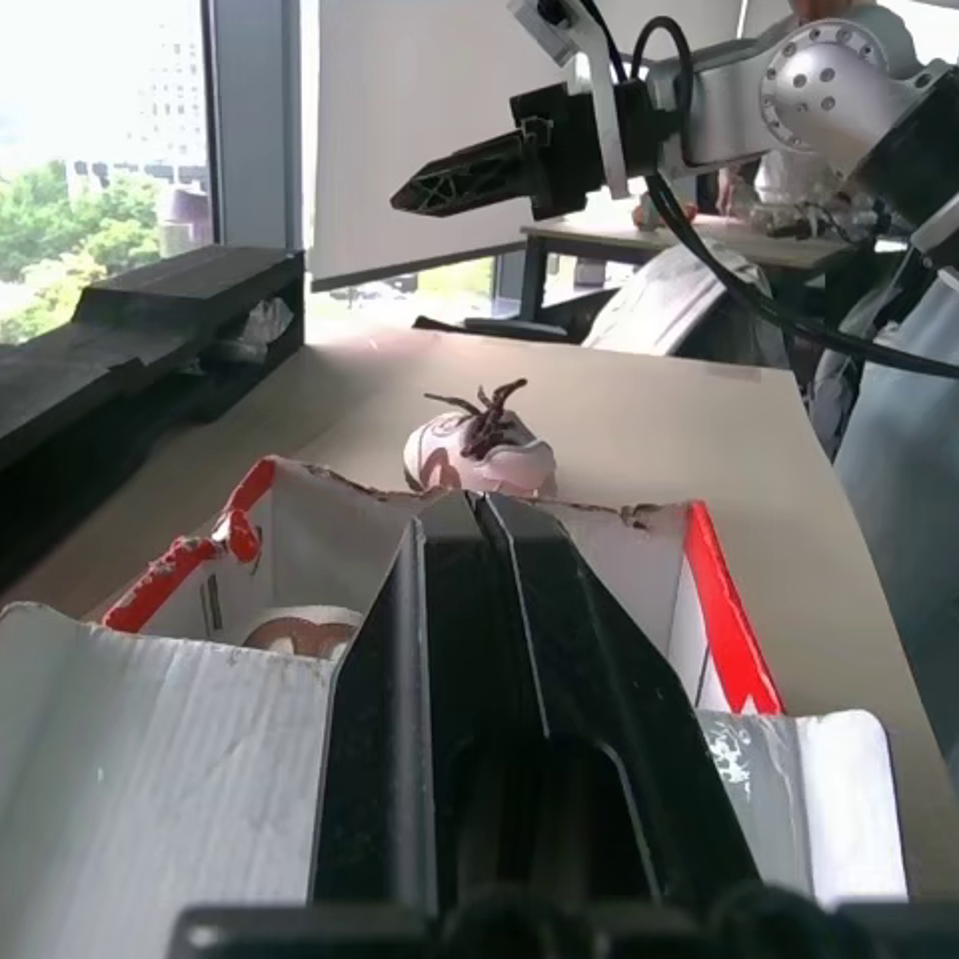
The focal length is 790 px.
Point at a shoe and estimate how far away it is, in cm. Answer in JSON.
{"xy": [482, 450], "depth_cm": 40.9}
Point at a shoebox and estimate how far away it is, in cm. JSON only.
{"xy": [122, 780], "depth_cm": 12.4}
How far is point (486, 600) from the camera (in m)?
0.069
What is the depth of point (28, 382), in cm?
44.5
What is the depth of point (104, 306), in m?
0.563
